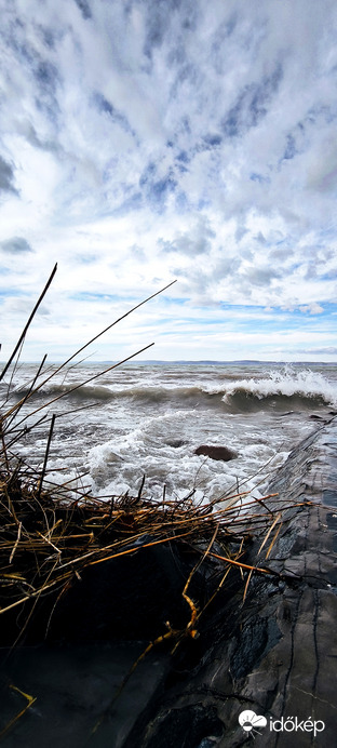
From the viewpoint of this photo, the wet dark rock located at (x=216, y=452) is 450 centimeters away.
